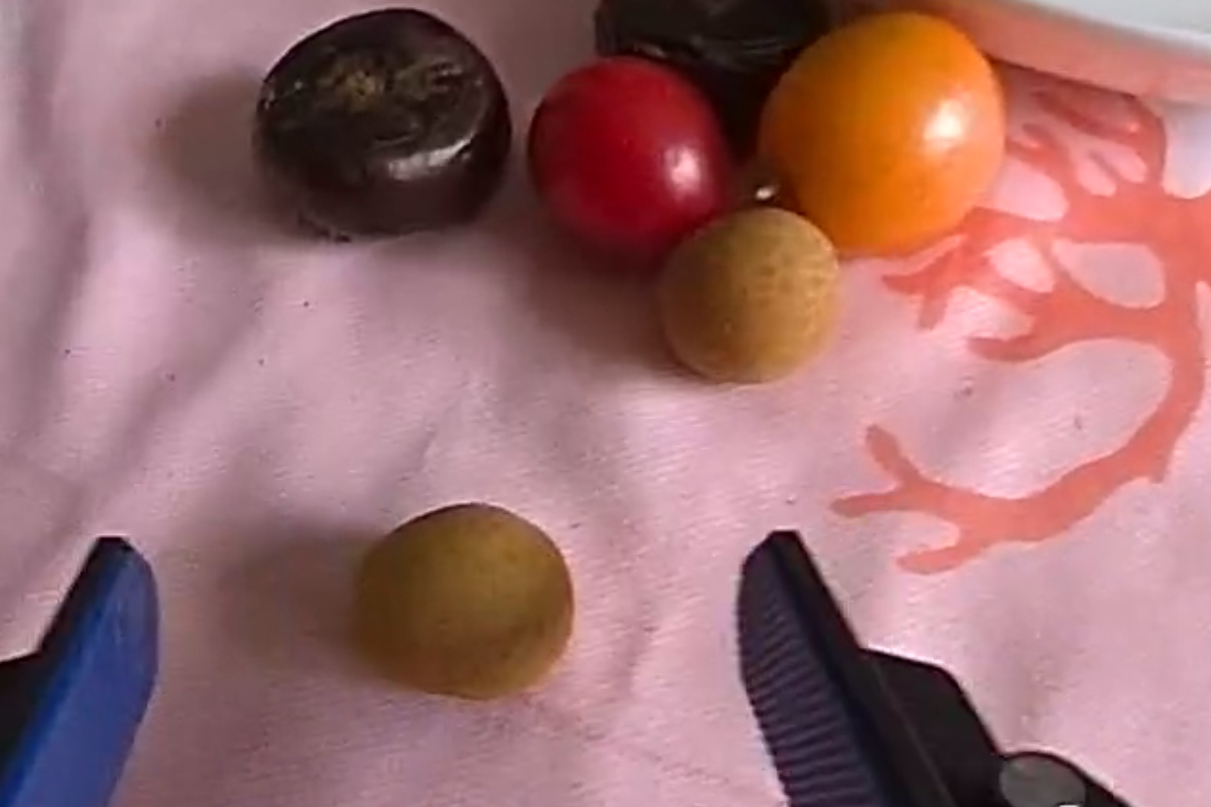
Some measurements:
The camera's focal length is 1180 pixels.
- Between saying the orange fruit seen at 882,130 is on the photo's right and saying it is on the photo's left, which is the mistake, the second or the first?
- The second
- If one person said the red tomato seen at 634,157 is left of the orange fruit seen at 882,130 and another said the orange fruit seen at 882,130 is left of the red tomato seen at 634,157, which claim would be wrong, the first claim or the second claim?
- The second claim
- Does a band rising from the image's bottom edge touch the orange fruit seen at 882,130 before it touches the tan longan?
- No
